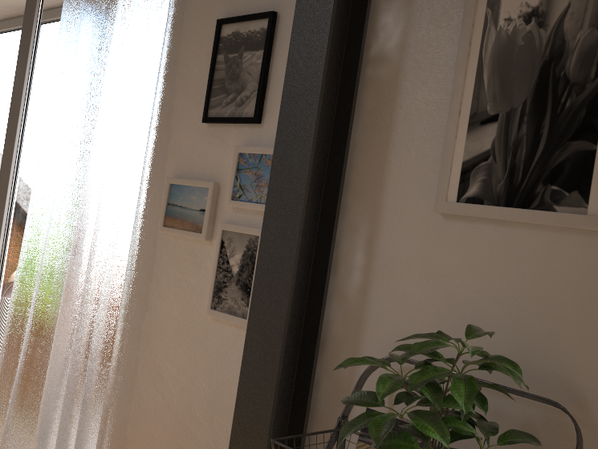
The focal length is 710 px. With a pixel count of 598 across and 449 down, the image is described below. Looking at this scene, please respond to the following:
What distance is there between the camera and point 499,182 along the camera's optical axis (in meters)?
1.53

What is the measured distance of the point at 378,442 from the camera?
3.69 feet

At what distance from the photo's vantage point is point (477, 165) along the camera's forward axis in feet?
5.16

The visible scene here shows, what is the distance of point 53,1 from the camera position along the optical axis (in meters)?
2.80

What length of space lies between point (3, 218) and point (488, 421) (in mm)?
2049

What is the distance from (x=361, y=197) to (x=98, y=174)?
3.95 ft

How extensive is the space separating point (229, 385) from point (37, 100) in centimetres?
146

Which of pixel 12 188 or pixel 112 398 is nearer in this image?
pixel 112 398

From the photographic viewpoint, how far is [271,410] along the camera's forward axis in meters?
1.71

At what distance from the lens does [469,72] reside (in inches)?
63.6

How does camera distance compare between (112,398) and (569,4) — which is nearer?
(569,4)

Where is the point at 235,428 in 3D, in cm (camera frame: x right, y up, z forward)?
(-16, -51, 179)

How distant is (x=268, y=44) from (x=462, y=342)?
3.83 feet

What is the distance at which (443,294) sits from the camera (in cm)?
162

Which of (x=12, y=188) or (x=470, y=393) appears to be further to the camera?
(x=12, y=188)

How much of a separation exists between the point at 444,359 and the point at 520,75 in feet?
2.12

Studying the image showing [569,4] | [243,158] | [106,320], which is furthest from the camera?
[106,320]

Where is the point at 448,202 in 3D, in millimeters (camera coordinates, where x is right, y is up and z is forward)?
(336, 49, 1611)

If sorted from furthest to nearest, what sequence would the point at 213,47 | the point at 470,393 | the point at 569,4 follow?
the point at 213,47, the point at 569,4, the point at 470,393

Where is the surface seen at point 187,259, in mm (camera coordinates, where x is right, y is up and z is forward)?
(-358, -113, 2272)

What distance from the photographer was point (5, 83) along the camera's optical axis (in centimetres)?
397

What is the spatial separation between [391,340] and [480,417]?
0.36m

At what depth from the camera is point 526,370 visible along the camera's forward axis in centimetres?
147
